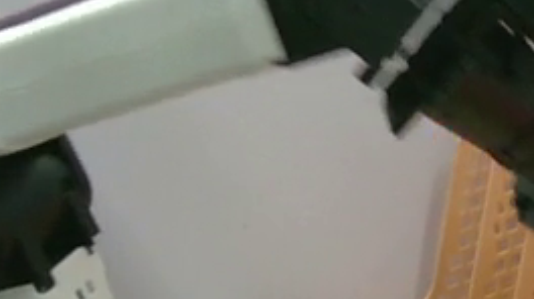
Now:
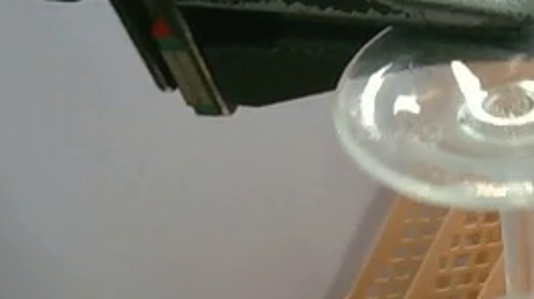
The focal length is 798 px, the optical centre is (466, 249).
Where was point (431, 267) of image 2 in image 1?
[487, 233]
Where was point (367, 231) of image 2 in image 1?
[432, 230]
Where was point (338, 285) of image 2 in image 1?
[422, 284]
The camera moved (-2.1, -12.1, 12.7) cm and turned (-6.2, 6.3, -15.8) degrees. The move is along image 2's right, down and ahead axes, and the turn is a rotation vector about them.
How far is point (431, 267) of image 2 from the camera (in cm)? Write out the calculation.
In image 1: (487, 233)
Lens distortion: small
Without the rotation = (487, 233) rotated by (6.2, -6.3, 15.8) degrees = (416, 141)
Shift in y = 141 - 267 = -126 px
Pixels from centre = 141 - 249 = -108 px
Depth = (focal length × move down - pixels from centre × move ahead) / shift = (798 × (-12.1) - (-108) × 12.7) / (-126) = (-9655.8 - (-1371.6)) / (-126) = -8284.2 / (-126) = 65.7 cm
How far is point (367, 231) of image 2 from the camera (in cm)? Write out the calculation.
In image 1: (432, 230)
Lens distortion: small
Without the rotation = (432, 230) rotated by (6.2, -6.3, 15.8) degrees = (362, 122)
Shift in y = 122 - 231 = -109 px
Pixels from centre = 122 - 249 = -127 px
Depth = (focal length × move down - pixels from centre × move ahead) / shift = (798 × (-12.1) - (-127) × 12.7) / (-109) = (-9655.8 - (-1612.9)) / (-109) = -8042.9 / (-109) = 73.8 cm
